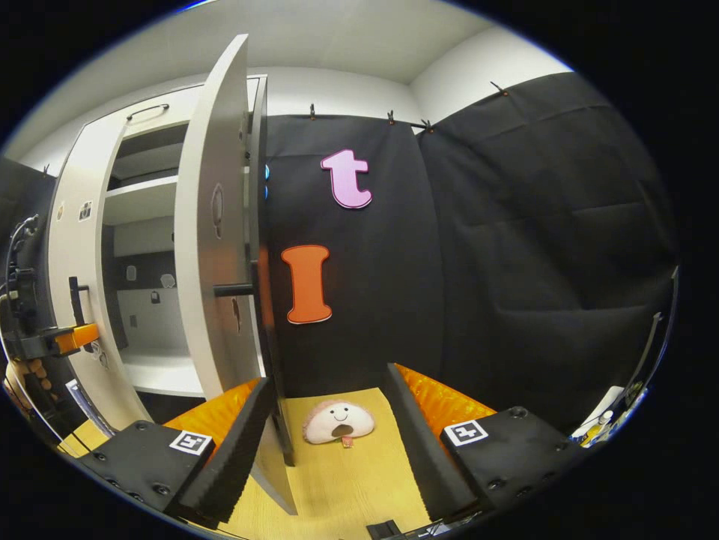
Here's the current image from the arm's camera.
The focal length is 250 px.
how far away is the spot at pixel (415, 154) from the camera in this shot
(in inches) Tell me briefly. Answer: Looking through the camera, the spot at pixel (415, 154) is about 12.2in away.
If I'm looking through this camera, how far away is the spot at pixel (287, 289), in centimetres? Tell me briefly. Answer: The distance from the camera to the spot at pixel (287, 289) is 26.5cm.
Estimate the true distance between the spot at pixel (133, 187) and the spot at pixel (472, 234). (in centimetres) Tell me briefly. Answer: distance from the spot at pixel (133, 187) to the spot at pixel (472, 234) is roughly 33.7cm
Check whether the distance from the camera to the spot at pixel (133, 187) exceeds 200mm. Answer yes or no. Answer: no
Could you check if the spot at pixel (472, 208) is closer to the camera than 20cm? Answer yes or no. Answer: no
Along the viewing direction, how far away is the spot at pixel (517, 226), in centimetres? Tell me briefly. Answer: The camera is separated from the spot at pixel (517, 226) by 23.2cm.
